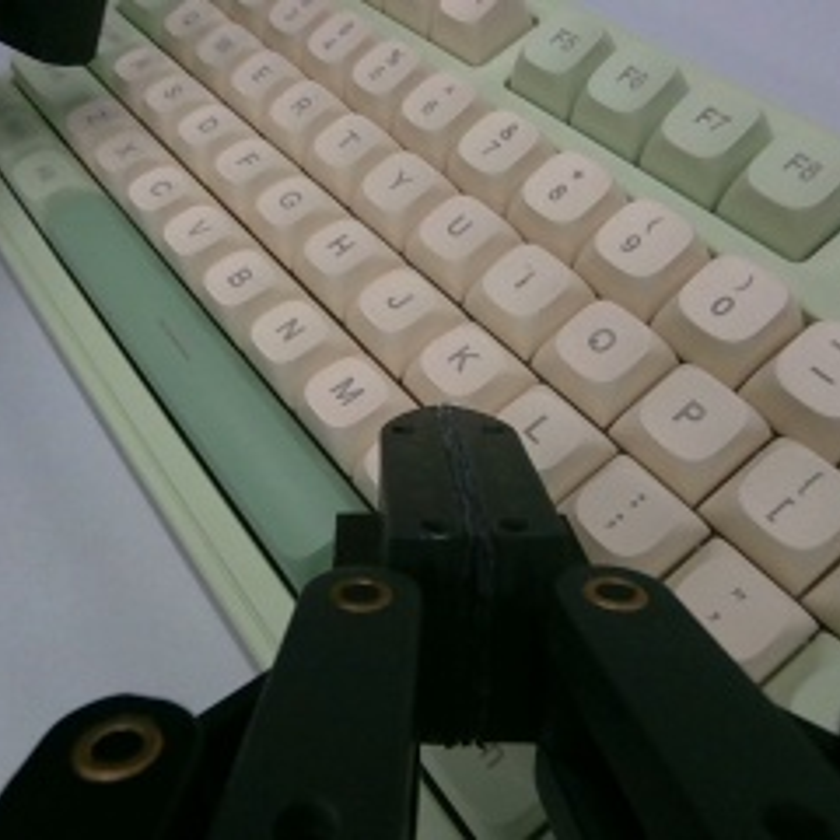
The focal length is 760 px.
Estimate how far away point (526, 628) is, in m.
0.070
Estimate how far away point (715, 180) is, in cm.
13.8
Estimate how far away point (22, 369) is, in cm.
19.4
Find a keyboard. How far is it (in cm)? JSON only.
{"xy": [351, 211], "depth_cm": 16.6}
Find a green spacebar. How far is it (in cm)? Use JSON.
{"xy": [288, 491], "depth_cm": 12.9}
